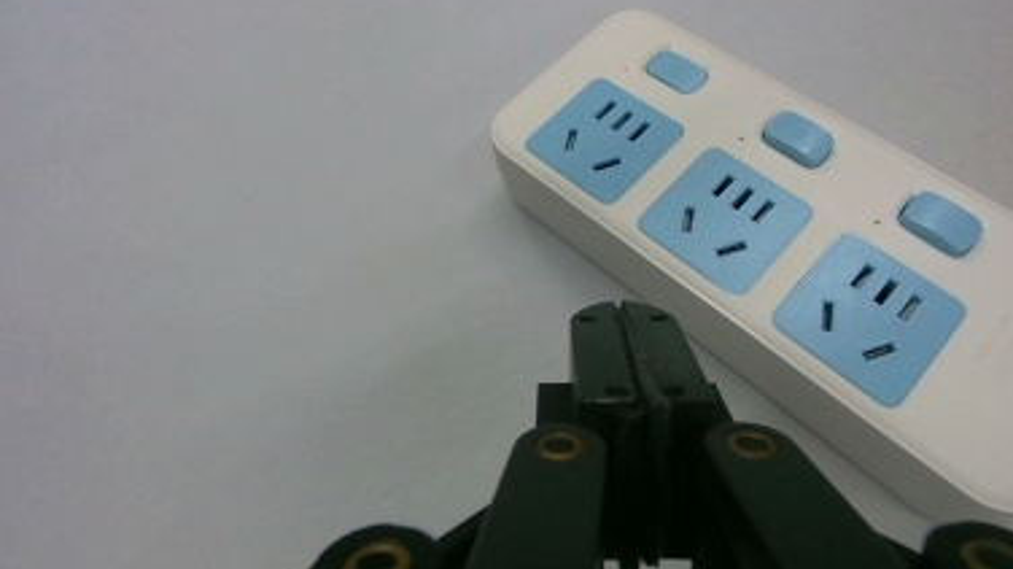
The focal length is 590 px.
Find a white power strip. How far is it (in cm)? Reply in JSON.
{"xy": [890, 303], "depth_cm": 14.1}
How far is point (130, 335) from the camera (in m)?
0.19
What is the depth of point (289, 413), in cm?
17.5
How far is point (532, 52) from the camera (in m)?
0.23
